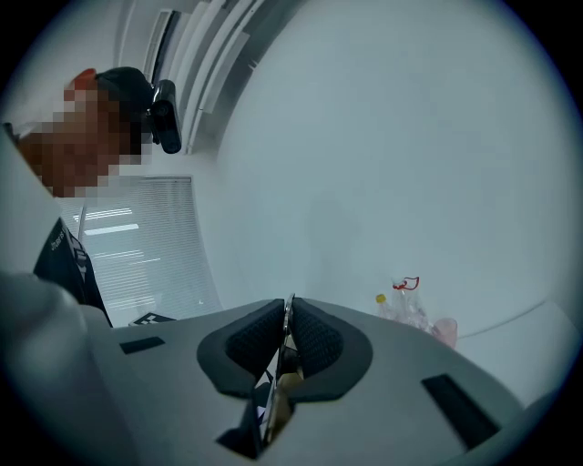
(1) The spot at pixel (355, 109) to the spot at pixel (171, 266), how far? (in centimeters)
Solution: 131.1
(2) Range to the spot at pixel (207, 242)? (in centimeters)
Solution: 95.9
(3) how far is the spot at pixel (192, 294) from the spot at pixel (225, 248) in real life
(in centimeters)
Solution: 43.5
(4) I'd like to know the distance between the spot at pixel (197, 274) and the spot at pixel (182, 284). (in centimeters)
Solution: 13.3
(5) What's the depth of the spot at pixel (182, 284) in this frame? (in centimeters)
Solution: 81.9
